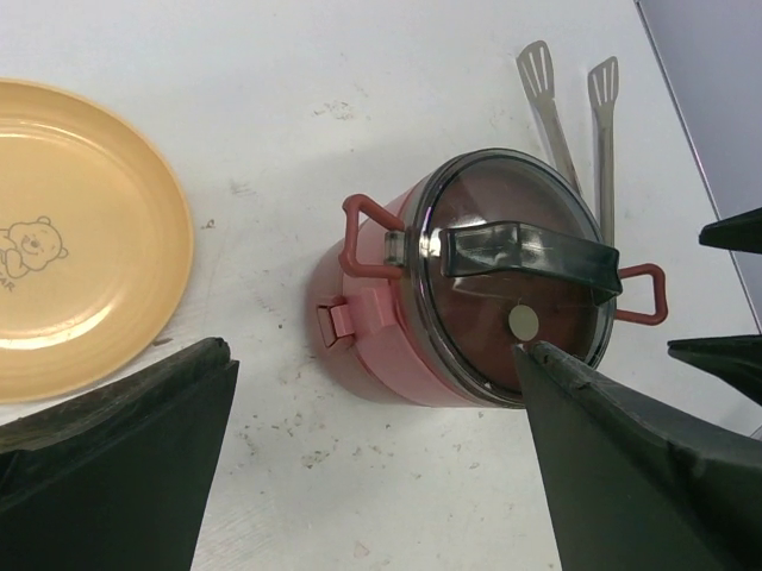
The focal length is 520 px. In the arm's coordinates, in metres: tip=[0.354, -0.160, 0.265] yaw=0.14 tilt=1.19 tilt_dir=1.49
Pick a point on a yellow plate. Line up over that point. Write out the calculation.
Yellow plate: pixel (45, 232)
Going straight down, the gripper lands at: (221, 391)
Error right in the picture ≈ -0.121 m
Error up in the picture ≈ 0.096 m
Picture right, in the arm's axes = (cos(yaw), sin(yaw)) = (cos(0.14), sin(0.14)) = (0.990, 0.140)
Picture up, in the arm's axes = (-sin(yaw), cos(yaw)) = (-0.140, 0.990)
Move = error right · picture right + error up · picture up = -0.121 · (0.990, 0.140) + 0.096 · (-0.140, 0.990) = (-0.133, 0.078) m
New position = tip + move = (0.354, -0.160) + (-0.133, 0.078) = (0.221, -0.082) m
Distance to move = √((-0.133)² + 0.078²) = 0.154 m
Lined up before moving (within 0.02 m)? 0.154 ≥ 0.02, so no
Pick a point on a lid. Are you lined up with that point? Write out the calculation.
Lid: pixel (522, 267)
Going straight down, the gripper lands at: (221, 391)
Error right in the picture ≈ 0.093 m
Error up in the picture ≈ 0.050 m
Picture right, in the arm's axes = (cos(yaw), sin(yaw)) = (cos(0.14), sin(0.14)) = (0.990, 0.140)
Picture up, in the arm's axes = (-sin(yaw), cos(yaw)) = (-0.140, 0.990)
Move = error right · picture right + error up · picture up = 0.093 · (0.990, 0.140) + 0.050 · (-0.140, 0.990) = (0.085, 0.063) m
New position = tip + move = (0.354, -0.160) + (0.085, 0.063) = (0.439, -0.097) m
Distance to move = √(0.085² + 0.063²) = 0.106 m
Lined up (within 0.02 m)? 0.106 ≥ 0.02, so no
